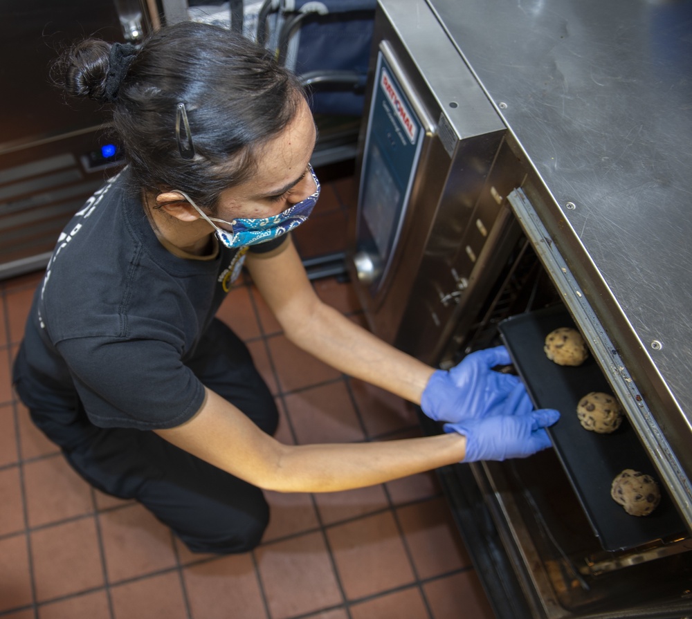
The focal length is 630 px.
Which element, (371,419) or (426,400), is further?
(371,419)

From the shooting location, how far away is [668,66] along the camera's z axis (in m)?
1.05

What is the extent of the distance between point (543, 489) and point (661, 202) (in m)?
0.69

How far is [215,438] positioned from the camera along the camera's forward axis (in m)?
1.12

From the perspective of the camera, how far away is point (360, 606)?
1704 millimetres

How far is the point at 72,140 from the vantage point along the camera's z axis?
5.75 ft

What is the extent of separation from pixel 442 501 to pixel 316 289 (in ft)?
2.67

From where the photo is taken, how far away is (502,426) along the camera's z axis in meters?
1.20

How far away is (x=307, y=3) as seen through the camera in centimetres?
149

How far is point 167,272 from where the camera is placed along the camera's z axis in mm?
1071

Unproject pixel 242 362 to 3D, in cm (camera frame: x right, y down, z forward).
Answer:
(-29, 15, 177)

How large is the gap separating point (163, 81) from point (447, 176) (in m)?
0.50

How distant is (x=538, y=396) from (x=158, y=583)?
3.97 feet

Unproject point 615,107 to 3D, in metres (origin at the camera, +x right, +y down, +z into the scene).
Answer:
(0.43, -0.32, 1.01)

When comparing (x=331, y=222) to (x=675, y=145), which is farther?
(x=331, y=222)

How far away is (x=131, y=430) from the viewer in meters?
1.49

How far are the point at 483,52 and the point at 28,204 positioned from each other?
1.46 metres

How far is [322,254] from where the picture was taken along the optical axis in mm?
2207

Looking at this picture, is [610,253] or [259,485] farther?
[259,485]

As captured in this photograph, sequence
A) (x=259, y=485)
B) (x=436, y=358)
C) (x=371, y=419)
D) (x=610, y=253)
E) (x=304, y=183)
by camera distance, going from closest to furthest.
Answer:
1. (x=610, y=253)
2. (x=304, y=183)
3. (x=259, y=485)
4. (x=436, y=358)
5. (x=371, y=419)

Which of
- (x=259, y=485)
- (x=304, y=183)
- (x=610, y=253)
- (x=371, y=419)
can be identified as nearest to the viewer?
(x=610, y=253)

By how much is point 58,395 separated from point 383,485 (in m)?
0.95

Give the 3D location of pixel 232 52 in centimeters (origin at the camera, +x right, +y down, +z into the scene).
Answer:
(-16, -36, 88)
